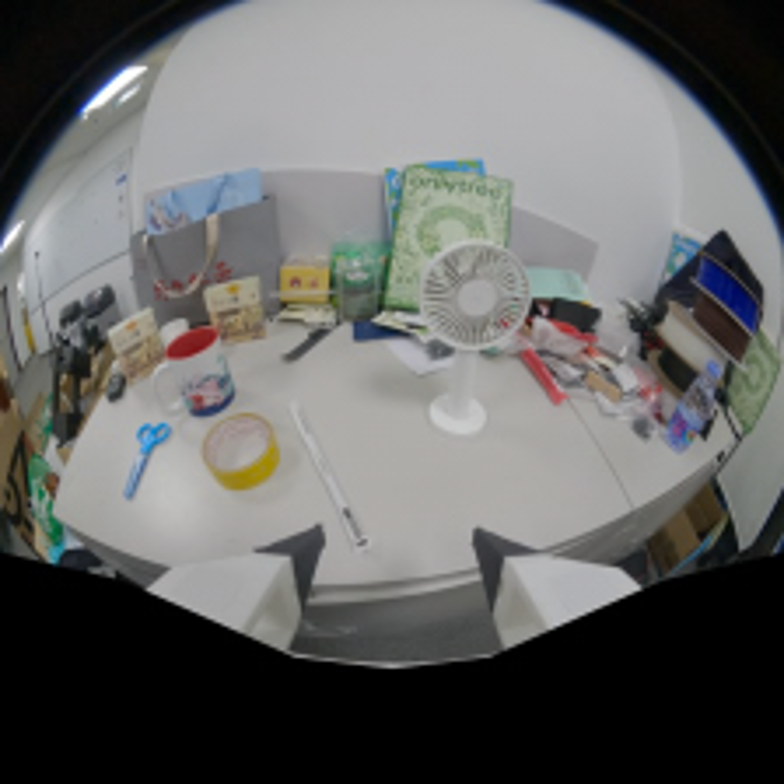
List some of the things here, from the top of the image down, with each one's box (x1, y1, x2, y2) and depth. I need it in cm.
gray paper bag: [130, 196, 284, 326]; 41.3 cm
white desk fan: [420, 242, 532, 434]; 25.9 cm
green plastic container: [329, 242, 388, 322]; 50.1 cm
yellow box: [280, 266, 329, 304]; 53.6 cm
small beige box: [203, 276, 266, 343]; 45.5 cm
red and white mug: [154, 326, 234, 416]; 30.7 cm
black knife: [284, 329, 332, 360]; 50.5 cm
white stick: [290, 402, 371, 550]; 24.6 cm
yellow tape roll: [203, 413, 280, 490]; 31.9 cm
blue scissors: [126, 424, 172, 500]; 30.4 cm

